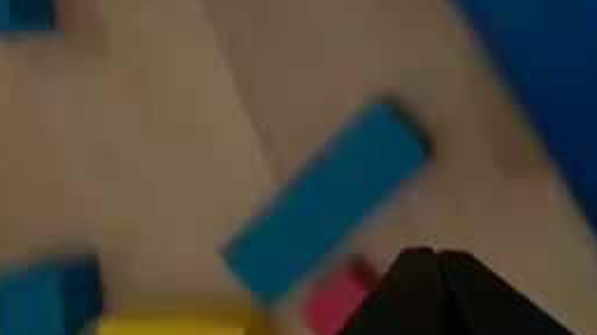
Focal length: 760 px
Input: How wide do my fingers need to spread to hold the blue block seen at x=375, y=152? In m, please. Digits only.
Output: 0.03
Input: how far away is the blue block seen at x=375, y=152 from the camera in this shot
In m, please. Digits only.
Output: 0.28
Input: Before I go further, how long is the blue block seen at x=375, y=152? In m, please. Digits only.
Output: 0.09
